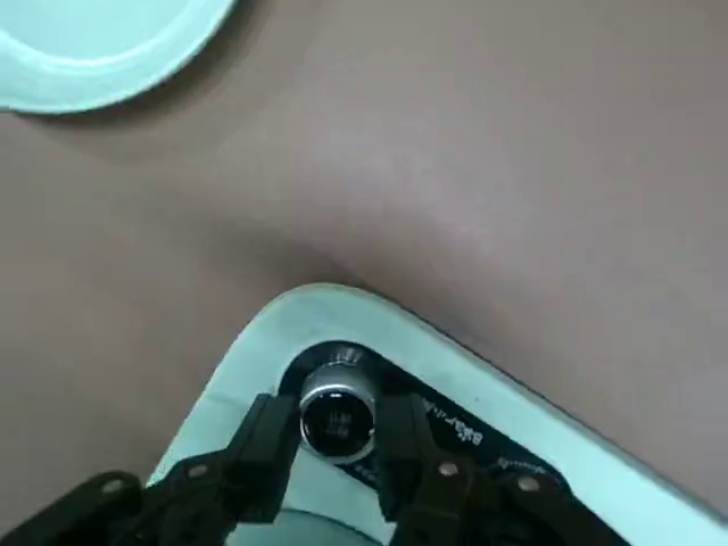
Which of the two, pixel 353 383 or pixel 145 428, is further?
pixel 145 428

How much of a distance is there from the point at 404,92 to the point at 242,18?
0.283 ft

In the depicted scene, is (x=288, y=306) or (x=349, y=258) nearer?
(x=288, y=306)

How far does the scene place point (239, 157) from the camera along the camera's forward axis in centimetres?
22.2

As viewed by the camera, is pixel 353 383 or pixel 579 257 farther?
pixel 579 257

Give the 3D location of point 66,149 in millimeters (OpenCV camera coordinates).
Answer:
(-155, -66, 224)

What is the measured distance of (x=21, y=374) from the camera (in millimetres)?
243

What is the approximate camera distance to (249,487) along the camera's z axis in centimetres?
10.7

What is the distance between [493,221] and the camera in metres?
0.221

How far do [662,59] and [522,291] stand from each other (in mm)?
127

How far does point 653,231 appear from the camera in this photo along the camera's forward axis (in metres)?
0.219

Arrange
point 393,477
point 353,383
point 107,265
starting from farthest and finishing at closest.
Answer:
point 107,265 > point 353,383 > point 393,477

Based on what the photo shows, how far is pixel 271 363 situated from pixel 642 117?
0.208 meters

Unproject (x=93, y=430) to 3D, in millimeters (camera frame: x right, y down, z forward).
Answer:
(-154, 86, 246)

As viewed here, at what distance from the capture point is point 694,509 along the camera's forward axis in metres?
0.180

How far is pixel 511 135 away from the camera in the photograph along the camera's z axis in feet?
0.705

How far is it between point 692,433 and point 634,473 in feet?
0.278

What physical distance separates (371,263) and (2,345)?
20.9 cm

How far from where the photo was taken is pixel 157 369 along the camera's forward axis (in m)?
0.239

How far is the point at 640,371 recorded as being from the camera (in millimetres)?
229

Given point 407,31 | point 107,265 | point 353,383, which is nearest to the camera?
point 353,383

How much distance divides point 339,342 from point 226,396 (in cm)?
5.3

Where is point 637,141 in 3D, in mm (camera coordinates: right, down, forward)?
(132, -66, 213)
